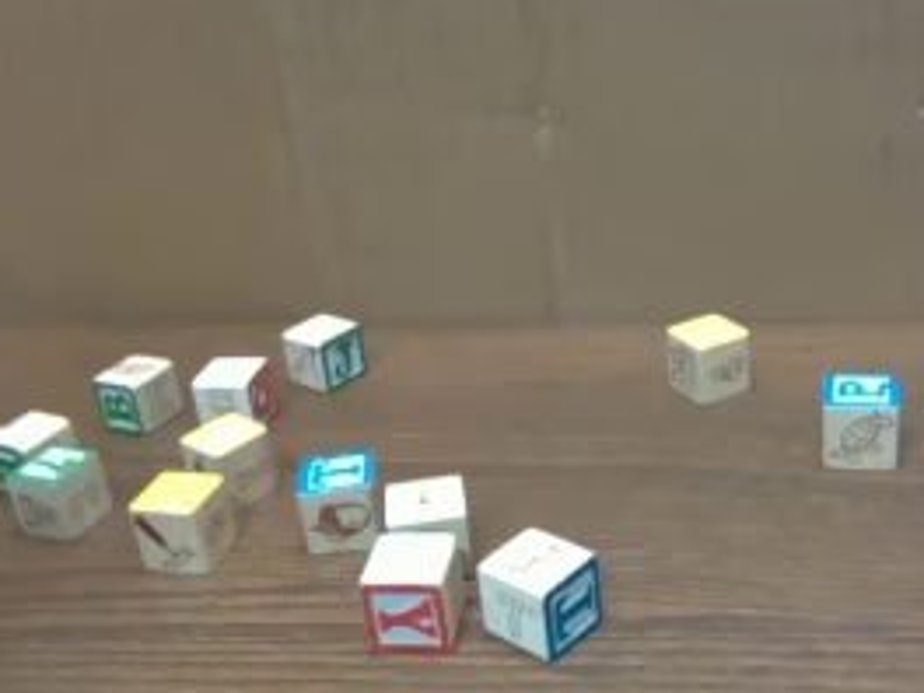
Input: The Y-printed cube at (x=540, y=568) less wide than 0.07 meters?
Output: yes
Input: What's the z-distance of the Y-printed cube at (x=540, y=568) from the camera?
Output: About 0.387 meters from the camera.
Input: What's the distance to the green-faced cube at (x=138, y=390) from the camera position?
Output: About 0.575 meters.
